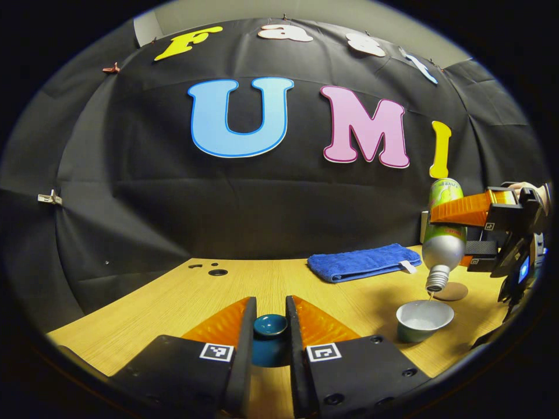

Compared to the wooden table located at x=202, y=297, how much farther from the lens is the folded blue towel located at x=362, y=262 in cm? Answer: 15.9 centimeters
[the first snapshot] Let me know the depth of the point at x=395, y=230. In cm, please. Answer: 65.1 centimeters
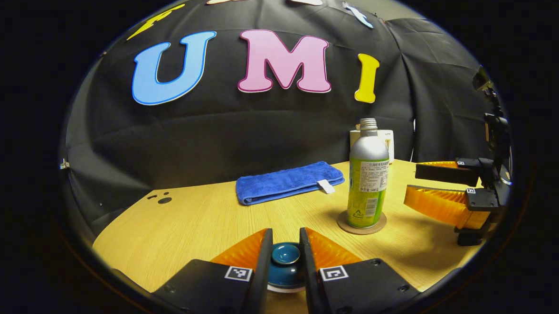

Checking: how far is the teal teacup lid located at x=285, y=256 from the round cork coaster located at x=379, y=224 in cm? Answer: 19.9 centimeters
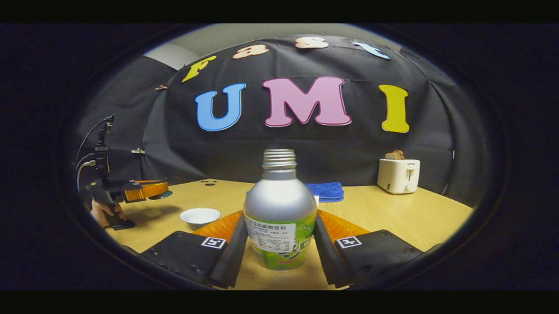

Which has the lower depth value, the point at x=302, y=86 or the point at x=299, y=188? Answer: the point at x=299, y=188
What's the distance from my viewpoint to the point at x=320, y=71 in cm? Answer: 49.3 centimeters
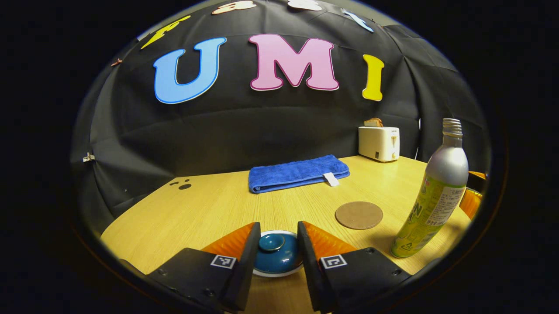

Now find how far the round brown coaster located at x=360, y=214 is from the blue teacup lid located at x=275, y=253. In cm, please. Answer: 19.1 centimeters
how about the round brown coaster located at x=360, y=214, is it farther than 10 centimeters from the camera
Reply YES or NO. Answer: YES
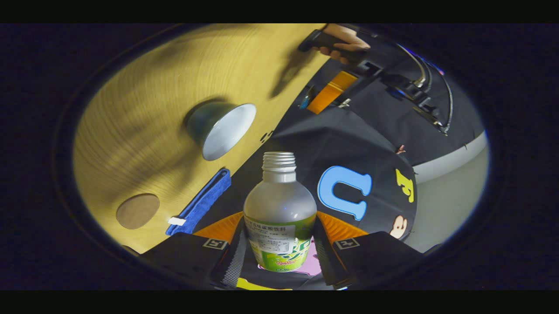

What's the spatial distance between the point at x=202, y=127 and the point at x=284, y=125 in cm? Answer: 55.0 centimeters
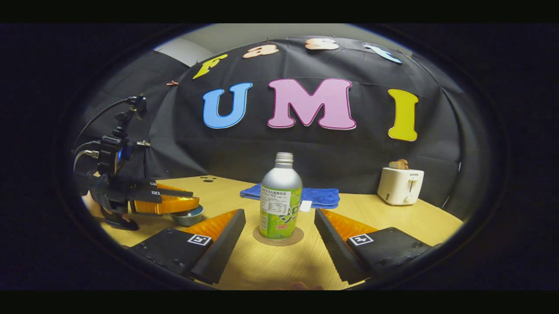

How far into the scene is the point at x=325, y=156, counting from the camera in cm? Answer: 55.5 centimeters
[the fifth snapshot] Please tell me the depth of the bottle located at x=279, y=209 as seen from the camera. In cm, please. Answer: 9.5 centimeters
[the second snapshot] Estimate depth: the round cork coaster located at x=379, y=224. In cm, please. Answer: 19.7 centimeters
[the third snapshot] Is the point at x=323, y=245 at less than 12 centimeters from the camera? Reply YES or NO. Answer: YES
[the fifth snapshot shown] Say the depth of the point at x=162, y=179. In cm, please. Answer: 13.3 centimeters
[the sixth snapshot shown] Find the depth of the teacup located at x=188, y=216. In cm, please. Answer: 20.5 centimeters
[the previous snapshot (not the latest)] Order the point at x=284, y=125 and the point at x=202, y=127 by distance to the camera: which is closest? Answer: the point at x=202, y=127
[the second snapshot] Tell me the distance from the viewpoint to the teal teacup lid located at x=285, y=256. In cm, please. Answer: 9.8 centimeters
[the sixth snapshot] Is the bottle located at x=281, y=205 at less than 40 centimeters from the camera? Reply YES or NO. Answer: YES
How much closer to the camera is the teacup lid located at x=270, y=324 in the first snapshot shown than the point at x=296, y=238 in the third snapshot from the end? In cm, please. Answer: 2.1 centimeters
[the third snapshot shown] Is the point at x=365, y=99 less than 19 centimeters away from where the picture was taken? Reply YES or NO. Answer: NO
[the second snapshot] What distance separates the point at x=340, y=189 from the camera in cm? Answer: 40.4 centimeters
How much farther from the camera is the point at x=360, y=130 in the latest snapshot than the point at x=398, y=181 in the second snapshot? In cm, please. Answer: 11.7 centimeters
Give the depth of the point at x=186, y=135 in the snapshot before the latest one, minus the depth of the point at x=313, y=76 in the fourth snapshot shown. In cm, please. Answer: -31.4 centimeters
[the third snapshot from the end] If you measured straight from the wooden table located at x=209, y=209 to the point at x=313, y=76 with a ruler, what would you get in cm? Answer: 61.7 centimeters
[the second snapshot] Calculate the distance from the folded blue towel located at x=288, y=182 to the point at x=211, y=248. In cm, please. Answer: 31.5 centimeters
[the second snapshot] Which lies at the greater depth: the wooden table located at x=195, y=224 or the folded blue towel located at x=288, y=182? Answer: the folded blue towel
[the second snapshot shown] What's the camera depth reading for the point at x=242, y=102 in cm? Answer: 47.7 centimeters
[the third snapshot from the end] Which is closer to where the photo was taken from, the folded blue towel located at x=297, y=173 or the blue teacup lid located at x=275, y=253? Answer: the blue teacup lid
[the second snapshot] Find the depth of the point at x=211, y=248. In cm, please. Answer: 19.4 centimeters
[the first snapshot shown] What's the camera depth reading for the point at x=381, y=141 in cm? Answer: 54.6 centimeters
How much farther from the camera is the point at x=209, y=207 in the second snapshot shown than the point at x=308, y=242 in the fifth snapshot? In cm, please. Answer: 26.0 centimeters
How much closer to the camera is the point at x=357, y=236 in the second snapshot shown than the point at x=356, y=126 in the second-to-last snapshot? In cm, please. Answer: 40.7 centimeters
